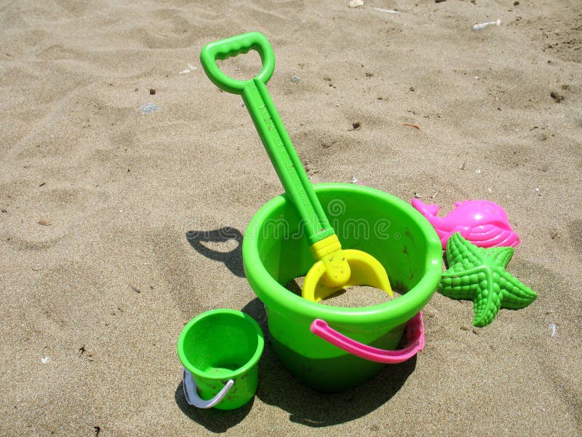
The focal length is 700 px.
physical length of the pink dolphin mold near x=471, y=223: 128 millimeters
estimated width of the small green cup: 95 millimeters
